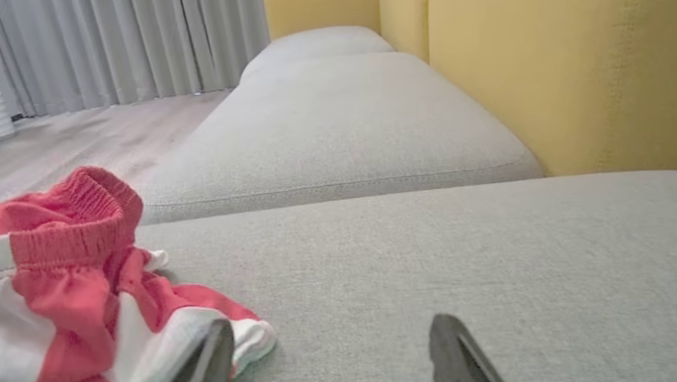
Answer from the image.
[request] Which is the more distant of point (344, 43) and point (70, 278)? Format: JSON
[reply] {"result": "point (344, 43)"}
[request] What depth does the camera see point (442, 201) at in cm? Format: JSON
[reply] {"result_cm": 42.4}
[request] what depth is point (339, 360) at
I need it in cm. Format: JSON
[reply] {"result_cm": 23.5}
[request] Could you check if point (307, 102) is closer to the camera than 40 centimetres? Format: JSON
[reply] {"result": false}
